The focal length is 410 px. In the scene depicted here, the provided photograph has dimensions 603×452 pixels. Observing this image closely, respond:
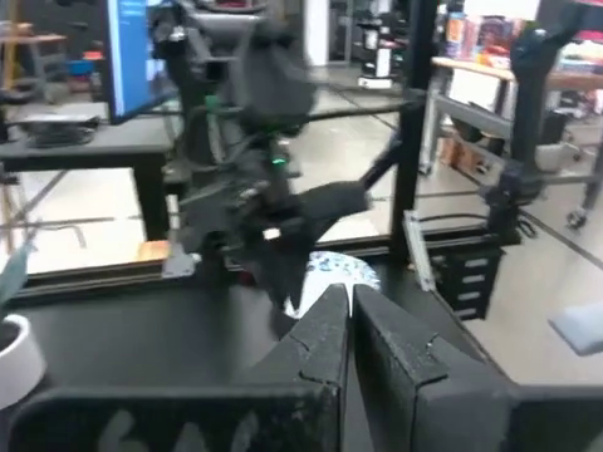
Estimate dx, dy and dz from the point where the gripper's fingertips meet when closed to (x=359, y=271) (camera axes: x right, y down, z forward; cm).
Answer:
(8.6, 5.8, 57.8)

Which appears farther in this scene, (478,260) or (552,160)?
(552,160)

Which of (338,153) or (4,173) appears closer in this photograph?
(4,173)

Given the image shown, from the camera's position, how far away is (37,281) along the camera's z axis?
0.714 m

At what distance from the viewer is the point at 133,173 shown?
1043mm

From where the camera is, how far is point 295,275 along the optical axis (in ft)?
1.222

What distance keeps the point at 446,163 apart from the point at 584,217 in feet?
4.706

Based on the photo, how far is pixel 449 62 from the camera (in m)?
3.133

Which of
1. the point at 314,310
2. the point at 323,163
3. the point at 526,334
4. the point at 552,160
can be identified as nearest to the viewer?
the point at 314,310

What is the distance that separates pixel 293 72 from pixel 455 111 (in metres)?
3.148

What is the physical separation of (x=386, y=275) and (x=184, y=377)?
39.4cm

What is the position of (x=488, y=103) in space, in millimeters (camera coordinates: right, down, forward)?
(1384, -908, 2974)

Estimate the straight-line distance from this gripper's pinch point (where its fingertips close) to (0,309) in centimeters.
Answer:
50.8

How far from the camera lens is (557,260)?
2.386 meters

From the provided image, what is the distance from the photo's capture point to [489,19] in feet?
9.846

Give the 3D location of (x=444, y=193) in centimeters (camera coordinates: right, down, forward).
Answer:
(116.9, -26.2, 330.3)

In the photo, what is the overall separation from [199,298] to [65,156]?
57.4cm

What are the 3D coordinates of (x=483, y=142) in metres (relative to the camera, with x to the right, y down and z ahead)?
(1.384, -0.636, 3.058)

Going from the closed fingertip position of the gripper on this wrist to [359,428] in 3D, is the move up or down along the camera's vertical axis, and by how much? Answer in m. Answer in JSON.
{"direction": "down", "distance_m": 0.216}

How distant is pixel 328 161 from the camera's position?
154.93 inches

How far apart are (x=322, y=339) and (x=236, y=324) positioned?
0.583m

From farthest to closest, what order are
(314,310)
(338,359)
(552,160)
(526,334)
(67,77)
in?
1. (67,77)
2. (552,160)
3. (526,334)
4. (314,310)
5. (338,359)

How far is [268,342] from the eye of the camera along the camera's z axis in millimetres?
595

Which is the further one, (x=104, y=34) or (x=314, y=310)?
(x=104, y=34)

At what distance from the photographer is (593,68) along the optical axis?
236.7cm

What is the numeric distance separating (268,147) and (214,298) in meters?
0.403

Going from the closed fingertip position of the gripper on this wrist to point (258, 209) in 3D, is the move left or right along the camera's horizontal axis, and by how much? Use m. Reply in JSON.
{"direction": "left", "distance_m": 0.050}
